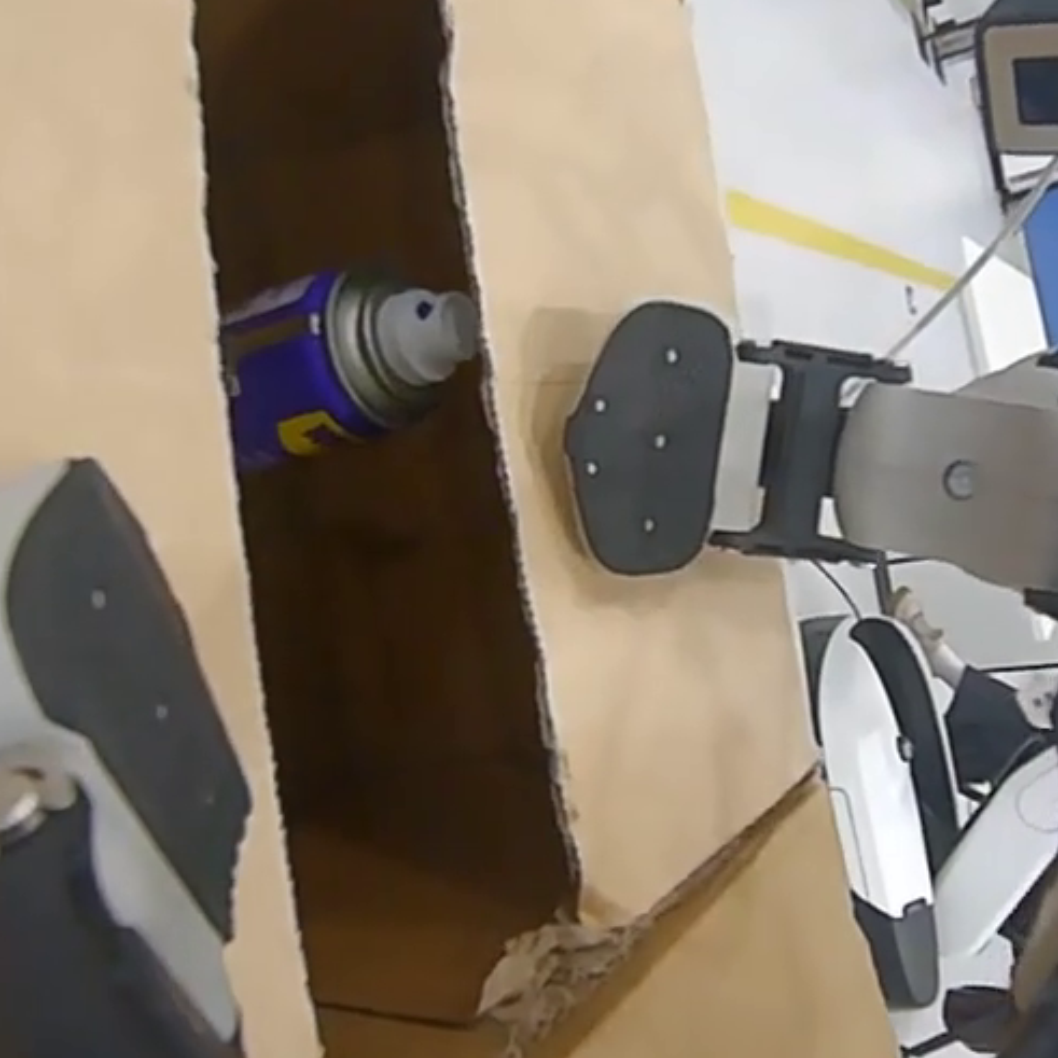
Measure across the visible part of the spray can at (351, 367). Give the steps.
Actual span ≈ 4.0 cm
Opposite edges: (325, 273), (371, 437)
Span in pixels = √((371 − 325)² + (437 − 273)²) = 170 px
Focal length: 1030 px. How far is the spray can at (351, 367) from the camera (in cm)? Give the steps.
Distance from the camera = focal length × actual span ÷ span in pixels = 1030 × 4.0 ÷ 170 = 24.2 cm
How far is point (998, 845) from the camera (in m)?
1.83
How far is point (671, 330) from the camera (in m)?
0.22
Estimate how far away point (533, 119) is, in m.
0.22
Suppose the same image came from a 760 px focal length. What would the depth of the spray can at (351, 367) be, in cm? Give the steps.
Distance from the camera = focal length × actual span ÷ span in pixels = 760 × 4.0 ÷ 170 = 17.9 cm
